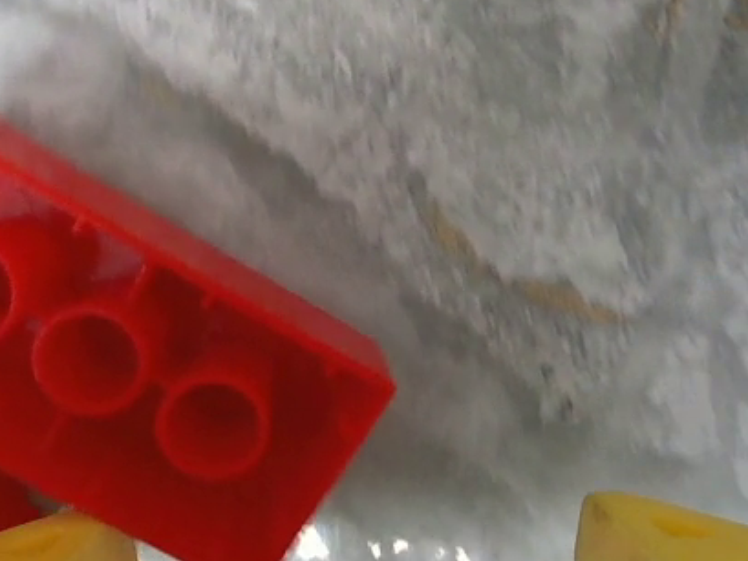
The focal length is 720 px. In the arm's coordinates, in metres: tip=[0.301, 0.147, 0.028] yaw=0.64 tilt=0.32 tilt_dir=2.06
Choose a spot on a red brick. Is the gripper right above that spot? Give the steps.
Red brick: pixel (90, 371)
Spot straight below the gripper: (350, 481)
Error right in the picture ~ -0.031 m
Error up in the picture ~ 0.024 m
Picture right, in the arm's axes = (cos(yaw), sin(yaw)) = (cos(0.64), sin(0.64)) = (0.802, 0.597)
Picture up, in the arm's axes = (-sin(yaw), cos(yaw)) = (-0.597, 0.802)
Move = error right * picture right + error up * picture up = -0.031 * (0.802, 0.597) + 0.024 * (-0.597, 0.802) = (-0.039, 0.001) m
New position = tip + move = (0.301, 0.147) + (-0.039, 0.001) = (0.262, 0.148) m
Length of the move = sqrt((-0.039)**2 + 0.001**2) = 0.039 m
Lined up (within 0.02 m)? 0.039 >= 0.02, so no
